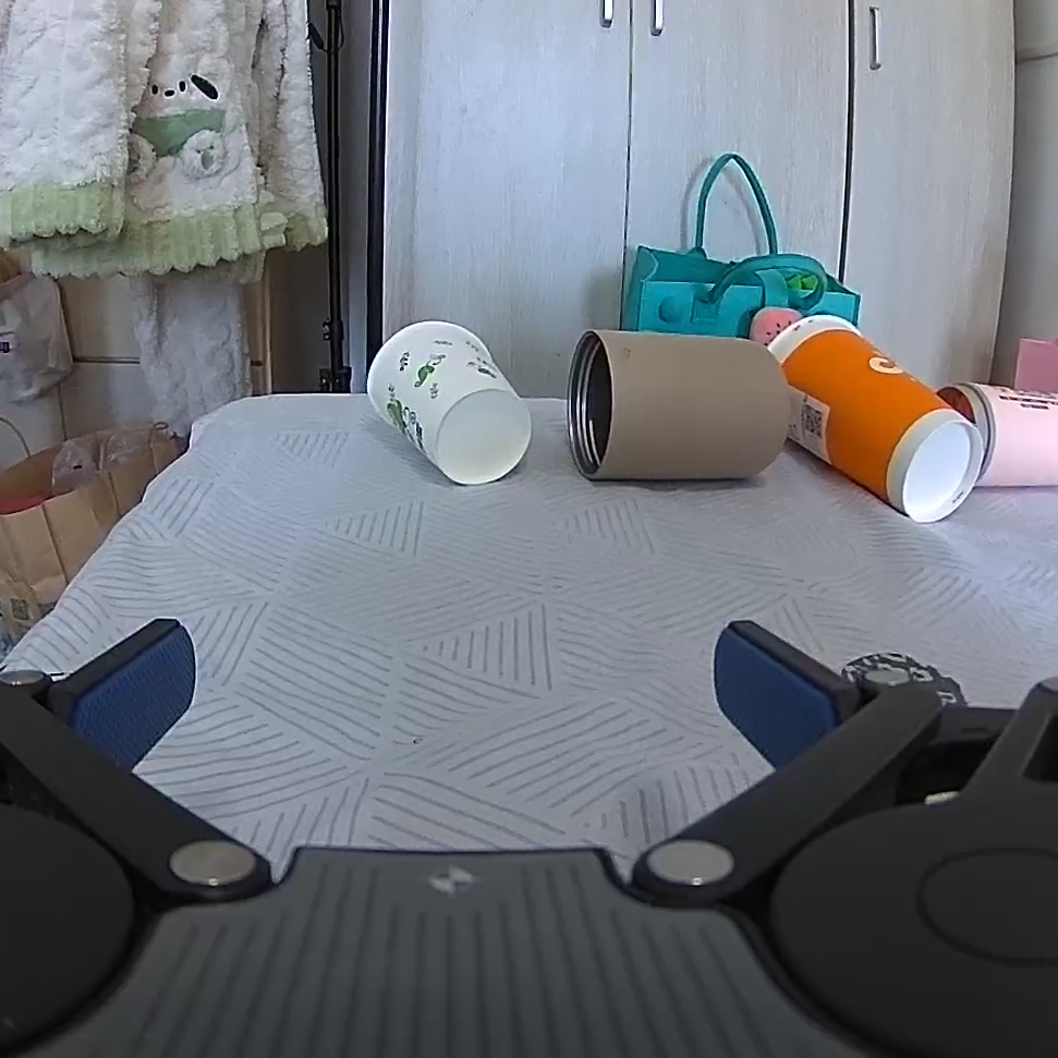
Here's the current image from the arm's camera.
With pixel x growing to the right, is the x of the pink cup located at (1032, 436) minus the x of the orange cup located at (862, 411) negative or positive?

Positive

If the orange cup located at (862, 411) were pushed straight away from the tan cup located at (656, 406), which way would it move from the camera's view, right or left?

Right

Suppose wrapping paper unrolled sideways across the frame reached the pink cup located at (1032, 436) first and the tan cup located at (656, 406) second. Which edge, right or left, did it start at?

Right

